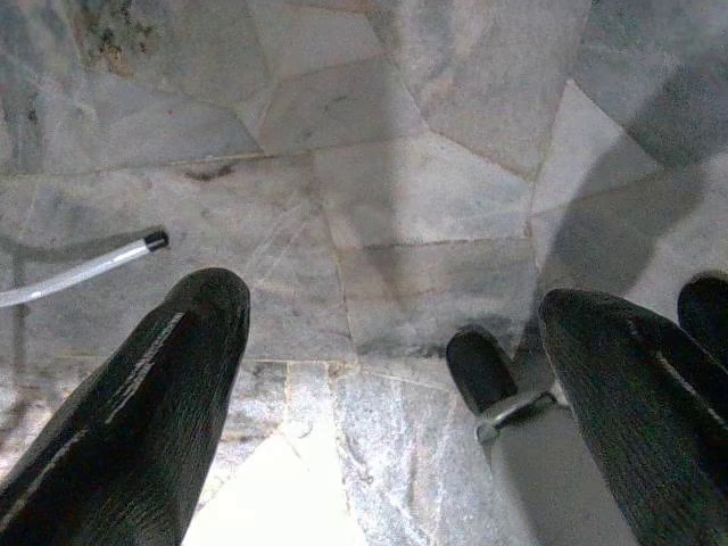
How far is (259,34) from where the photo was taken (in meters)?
0.718

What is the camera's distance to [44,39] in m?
0.795

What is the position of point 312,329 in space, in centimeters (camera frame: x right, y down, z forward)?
(-7.9, 8.4, 67.4)

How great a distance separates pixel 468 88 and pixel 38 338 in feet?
2.603

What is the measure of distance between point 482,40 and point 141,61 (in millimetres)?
548

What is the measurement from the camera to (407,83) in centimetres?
67.1

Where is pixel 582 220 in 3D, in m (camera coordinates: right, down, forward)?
(0.294, -0.070, 0.619)

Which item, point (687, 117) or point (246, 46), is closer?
point (687, 117)

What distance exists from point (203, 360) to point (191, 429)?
11mm

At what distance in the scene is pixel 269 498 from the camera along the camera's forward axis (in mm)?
672

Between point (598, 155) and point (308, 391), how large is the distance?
0.523 m

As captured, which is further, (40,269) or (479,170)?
(40,269)

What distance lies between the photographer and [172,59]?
29.28 inches

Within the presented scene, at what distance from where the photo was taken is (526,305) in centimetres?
62.6

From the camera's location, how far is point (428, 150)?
25.98 inches

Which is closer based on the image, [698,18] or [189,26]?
[698,18]

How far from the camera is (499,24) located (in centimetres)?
65.2

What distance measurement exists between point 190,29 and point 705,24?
2.462ft

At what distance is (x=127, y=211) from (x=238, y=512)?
19.71 inches

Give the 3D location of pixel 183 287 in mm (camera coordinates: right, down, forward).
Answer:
(-35, 3, 89)

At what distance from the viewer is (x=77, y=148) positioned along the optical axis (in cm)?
76.9
